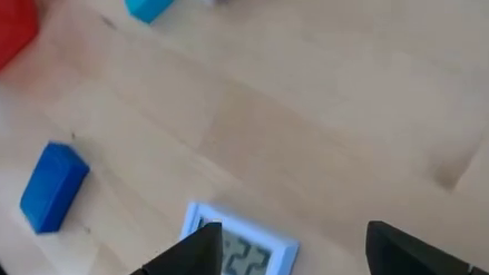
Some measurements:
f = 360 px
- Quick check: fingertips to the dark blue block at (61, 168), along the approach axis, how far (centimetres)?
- 14.8 centimetres
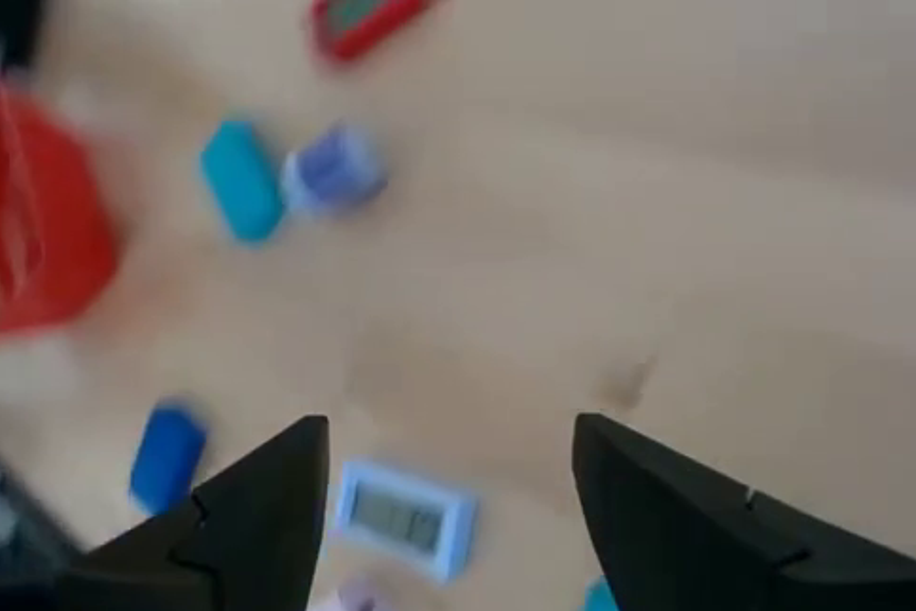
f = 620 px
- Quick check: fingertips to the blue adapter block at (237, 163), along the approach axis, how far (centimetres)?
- 24.6 centimetres
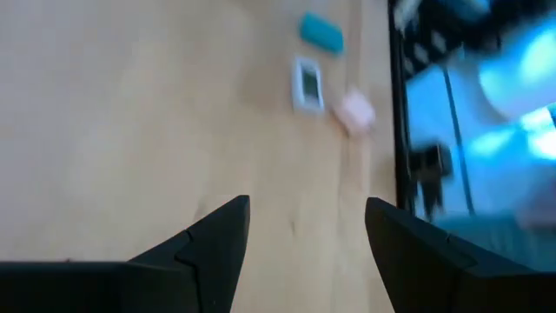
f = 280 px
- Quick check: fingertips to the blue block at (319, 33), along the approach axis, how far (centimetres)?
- 31.4 centimetres
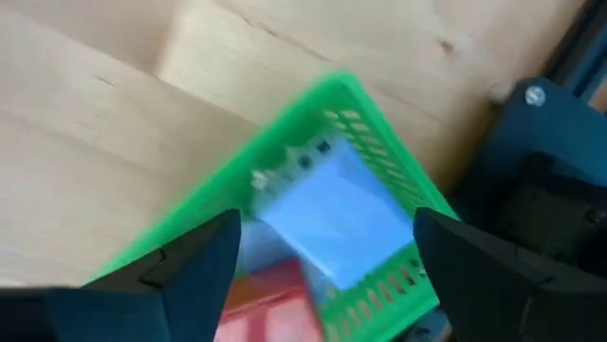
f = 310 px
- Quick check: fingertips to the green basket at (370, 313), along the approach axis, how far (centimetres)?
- 2.5 centimetres
